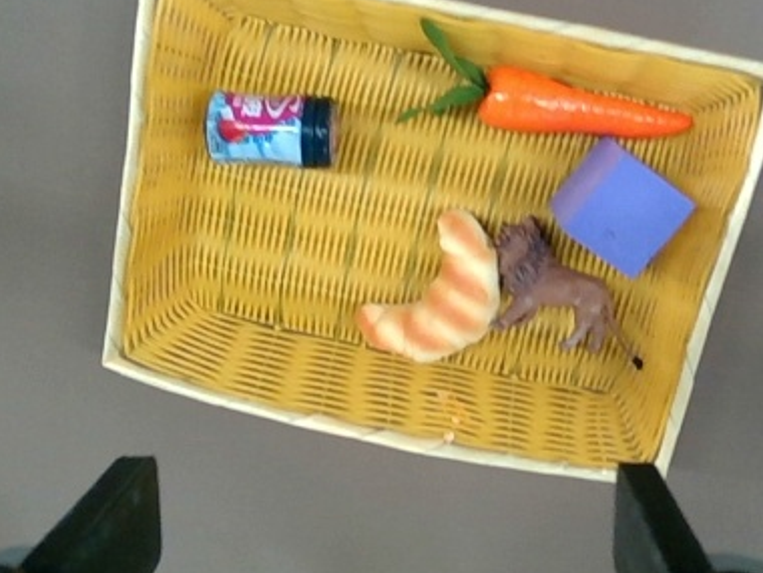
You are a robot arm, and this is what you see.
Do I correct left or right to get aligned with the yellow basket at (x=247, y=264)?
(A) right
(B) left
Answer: B
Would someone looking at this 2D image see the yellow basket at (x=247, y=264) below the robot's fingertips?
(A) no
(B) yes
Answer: A
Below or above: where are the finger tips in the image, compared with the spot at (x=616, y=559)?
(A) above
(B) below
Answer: A
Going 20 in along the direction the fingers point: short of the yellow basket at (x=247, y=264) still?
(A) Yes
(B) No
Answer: B
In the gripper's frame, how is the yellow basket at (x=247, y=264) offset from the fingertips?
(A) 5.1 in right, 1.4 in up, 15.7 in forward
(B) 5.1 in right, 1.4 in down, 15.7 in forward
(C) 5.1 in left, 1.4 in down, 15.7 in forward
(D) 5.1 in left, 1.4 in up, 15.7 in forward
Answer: C
